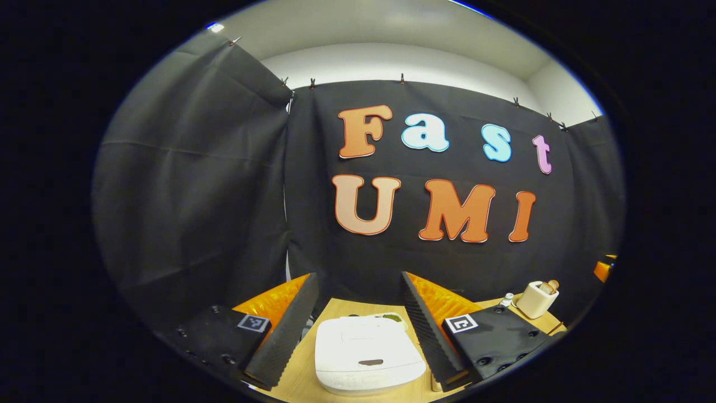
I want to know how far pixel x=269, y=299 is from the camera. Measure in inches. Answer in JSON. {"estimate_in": 3.7}
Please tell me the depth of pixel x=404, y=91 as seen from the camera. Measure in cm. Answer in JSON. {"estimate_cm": 71.4}
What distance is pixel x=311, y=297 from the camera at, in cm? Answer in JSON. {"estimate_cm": 12.8}
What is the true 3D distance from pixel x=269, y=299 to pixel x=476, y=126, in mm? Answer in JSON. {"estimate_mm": 987}
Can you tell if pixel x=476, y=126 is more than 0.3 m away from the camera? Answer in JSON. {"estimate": true}
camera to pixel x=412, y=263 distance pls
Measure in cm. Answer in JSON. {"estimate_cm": 75.4}
